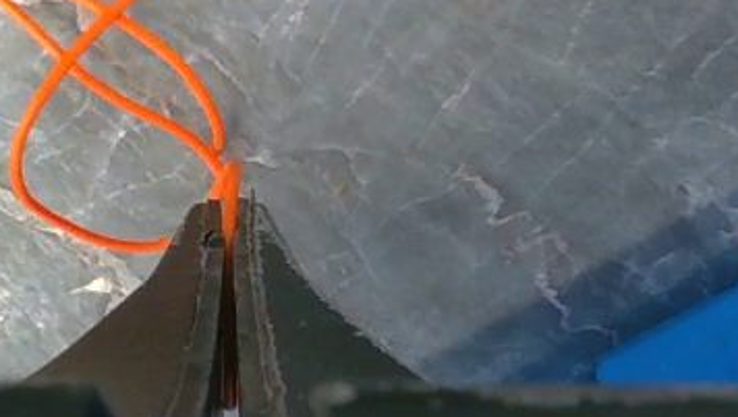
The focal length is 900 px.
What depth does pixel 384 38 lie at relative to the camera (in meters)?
0.153

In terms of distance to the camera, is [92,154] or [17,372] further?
[17,372]

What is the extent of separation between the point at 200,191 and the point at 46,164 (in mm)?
29

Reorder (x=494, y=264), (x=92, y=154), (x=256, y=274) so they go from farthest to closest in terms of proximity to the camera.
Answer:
(x=494, y=264) → (x=92, y=154) → (x=256, y=274)

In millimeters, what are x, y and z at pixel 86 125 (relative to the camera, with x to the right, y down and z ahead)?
(-51, -15, 156)

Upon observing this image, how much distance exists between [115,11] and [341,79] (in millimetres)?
41

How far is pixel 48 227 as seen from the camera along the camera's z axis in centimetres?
16.9

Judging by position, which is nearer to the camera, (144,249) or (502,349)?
(144,249)

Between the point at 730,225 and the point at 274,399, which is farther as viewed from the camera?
the point at 730,225

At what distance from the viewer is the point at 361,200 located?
6.81 inches

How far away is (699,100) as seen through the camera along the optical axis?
0.168 m

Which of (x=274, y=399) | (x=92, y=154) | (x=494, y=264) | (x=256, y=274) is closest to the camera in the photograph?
(x=274, y=399)

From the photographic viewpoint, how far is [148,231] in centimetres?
17.2

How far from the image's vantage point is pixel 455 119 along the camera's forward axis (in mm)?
165

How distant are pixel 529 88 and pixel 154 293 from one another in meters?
0.086

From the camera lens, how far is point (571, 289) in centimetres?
19.2

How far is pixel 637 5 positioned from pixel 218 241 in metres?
0.083

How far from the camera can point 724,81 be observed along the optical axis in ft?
0.546

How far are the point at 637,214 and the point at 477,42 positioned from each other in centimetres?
5.1

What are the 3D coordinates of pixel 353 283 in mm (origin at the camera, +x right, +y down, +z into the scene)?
(-4, 15, 185)

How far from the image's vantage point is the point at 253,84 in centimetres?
15.5

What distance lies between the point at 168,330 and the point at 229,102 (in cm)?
7.3

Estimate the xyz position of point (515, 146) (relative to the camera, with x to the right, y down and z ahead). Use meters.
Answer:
(0.026, -0.012, 0.170)
